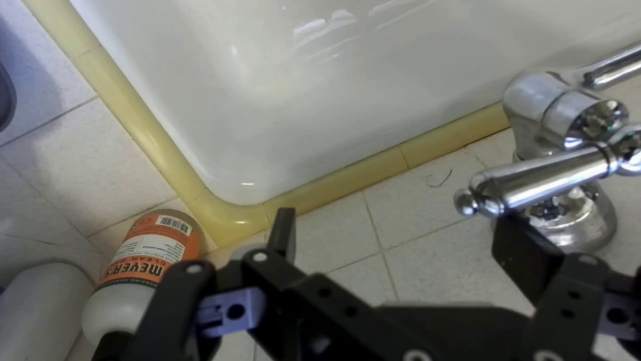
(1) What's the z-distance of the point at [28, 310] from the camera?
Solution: About 32.7cm.
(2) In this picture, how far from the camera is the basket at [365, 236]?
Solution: I don't see any basket in this image.
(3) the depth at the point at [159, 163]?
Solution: About 33.9cm.
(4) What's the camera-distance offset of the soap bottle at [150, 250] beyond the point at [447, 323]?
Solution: About 21.2cm.
